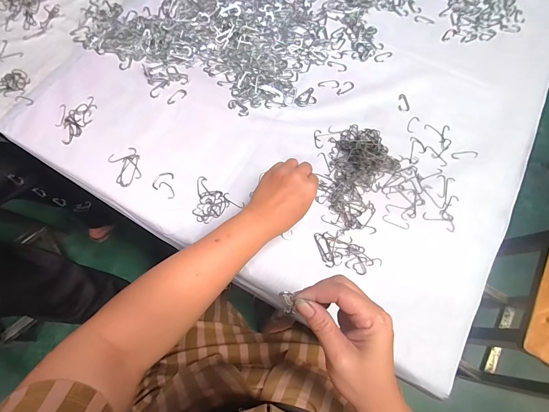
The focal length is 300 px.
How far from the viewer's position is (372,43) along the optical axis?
1.816 feet

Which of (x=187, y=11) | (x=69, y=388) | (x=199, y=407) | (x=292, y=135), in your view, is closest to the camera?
(x=69, y=388)

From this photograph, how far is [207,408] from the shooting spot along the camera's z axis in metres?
0.334

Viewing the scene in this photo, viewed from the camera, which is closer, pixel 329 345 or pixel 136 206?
pixel 329 345

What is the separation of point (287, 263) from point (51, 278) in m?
0.602

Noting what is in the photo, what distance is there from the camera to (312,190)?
36.8 cm

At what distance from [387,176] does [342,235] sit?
120mm

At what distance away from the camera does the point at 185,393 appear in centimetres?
36.5

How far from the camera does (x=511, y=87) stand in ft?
1.728

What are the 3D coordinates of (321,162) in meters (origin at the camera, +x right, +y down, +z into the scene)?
(0.075, -0.069, 0.469)

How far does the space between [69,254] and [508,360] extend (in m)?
1.589

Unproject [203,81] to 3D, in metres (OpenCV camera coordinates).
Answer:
(-0.124, -0.217, 0.520)

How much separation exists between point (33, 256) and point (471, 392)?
144.8 centimetres

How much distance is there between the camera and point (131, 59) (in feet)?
1.748

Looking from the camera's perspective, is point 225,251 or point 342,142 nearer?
point 225,251

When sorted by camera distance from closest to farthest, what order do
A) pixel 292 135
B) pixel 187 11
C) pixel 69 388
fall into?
1. pixel 69 388
2. pixel 292 135
3. pixel 187 11

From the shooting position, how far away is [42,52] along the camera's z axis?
53.9cm

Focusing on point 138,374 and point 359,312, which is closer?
point 359,312

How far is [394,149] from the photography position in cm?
47.7

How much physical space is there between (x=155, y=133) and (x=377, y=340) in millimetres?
435

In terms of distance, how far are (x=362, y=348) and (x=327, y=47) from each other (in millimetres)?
513

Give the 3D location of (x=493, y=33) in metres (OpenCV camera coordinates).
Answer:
(0.416, -0.327, 0.565)

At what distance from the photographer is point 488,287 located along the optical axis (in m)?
1.114
